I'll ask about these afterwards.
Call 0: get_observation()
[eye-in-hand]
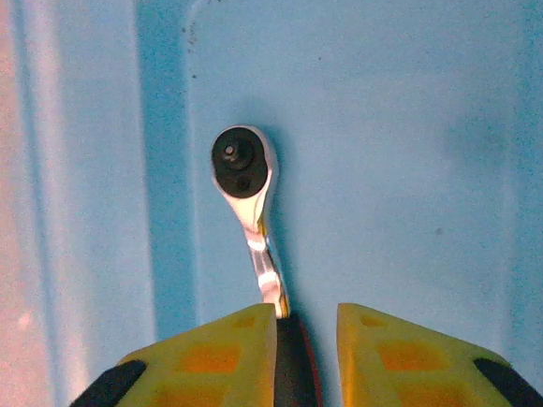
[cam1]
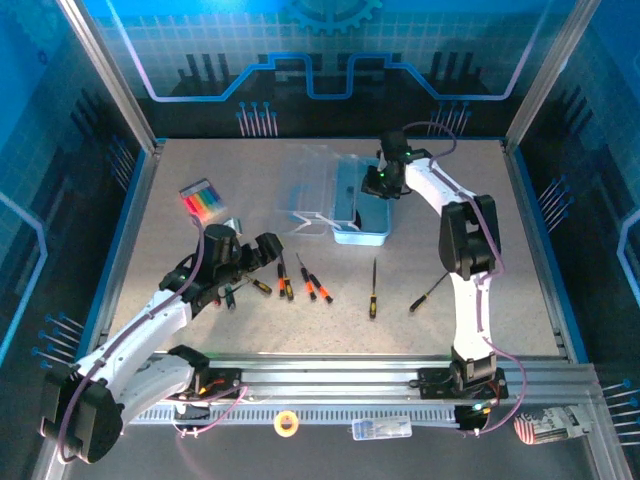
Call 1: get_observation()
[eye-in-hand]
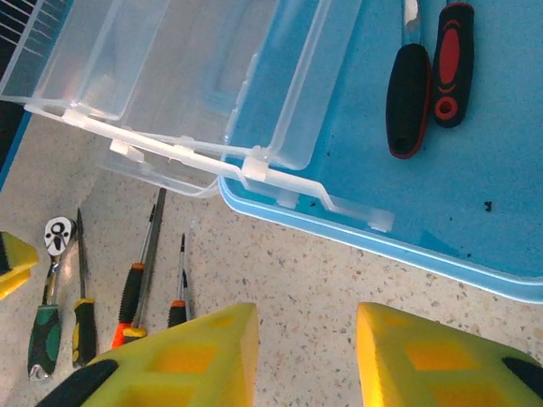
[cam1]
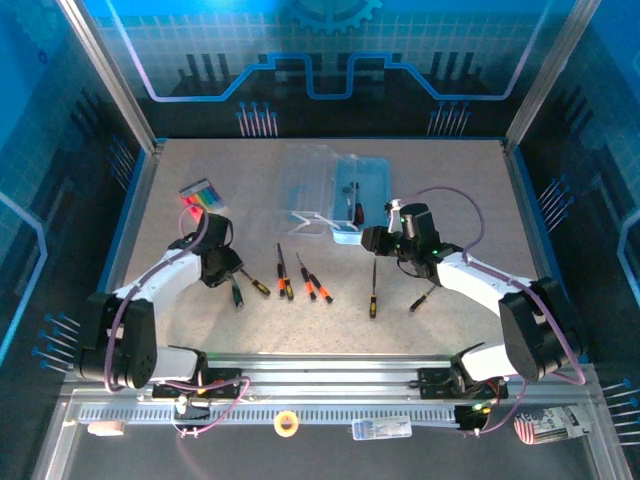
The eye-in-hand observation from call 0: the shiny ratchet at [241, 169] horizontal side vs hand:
left
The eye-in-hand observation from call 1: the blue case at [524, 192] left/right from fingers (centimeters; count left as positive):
-9.9
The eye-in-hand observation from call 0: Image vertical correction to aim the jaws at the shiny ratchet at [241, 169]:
up
